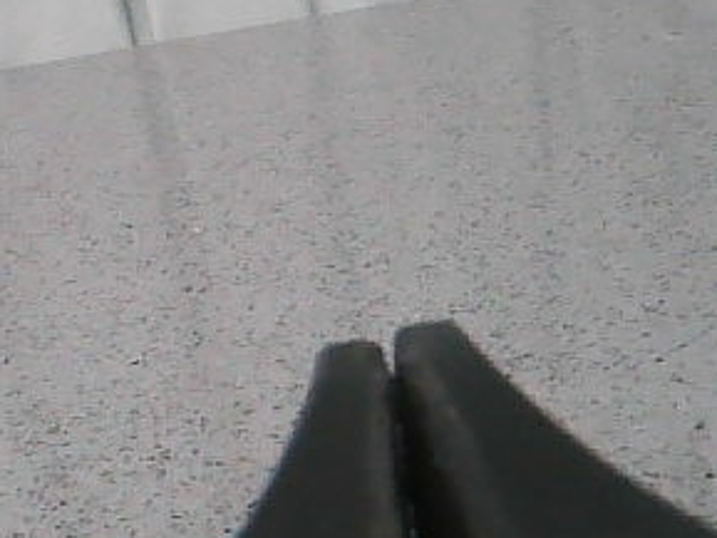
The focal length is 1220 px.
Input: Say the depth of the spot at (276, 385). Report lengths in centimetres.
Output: ~37.1 cm.
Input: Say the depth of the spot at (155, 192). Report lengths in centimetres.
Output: ~53.2 cm.
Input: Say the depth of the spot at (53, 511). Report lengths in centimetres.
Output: ~33.2 cm.
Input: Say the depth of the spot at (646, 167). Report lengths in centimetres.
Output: ~47.9 cm.
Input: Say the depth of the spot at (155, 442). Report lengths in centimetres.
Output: ~35.4 cm.
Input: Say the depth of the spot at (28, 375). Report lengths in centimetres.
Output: ~40.0 cm.
